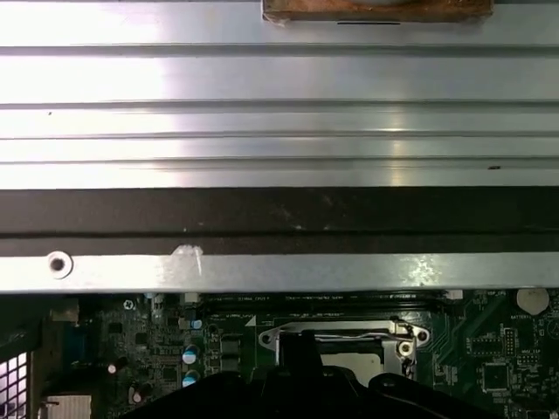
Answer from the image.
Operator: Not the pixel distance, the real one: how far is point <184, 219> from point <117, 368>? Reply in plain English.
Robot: From point <184, 219> to point <117, 368> it is 7.0 in.
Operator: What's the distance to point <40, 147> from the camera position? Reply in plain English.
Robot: The camera's distance to point <40, 147> comes out to 9.5 in.
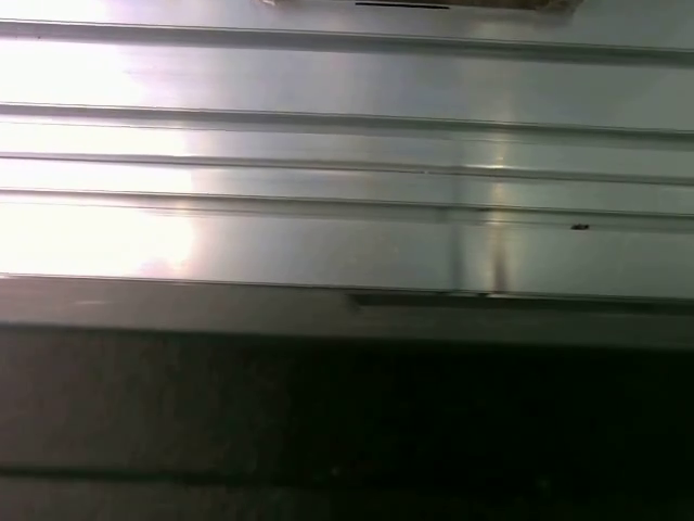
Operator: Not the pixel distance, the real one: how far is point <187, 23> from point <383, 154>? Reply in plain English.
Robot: From point <187, 23> to point <383, 154> it is 4.4 in.
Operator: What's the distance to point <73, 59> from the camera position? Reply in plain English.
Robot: The camera's distance to point <73, 59> comes out to 8.0 in.
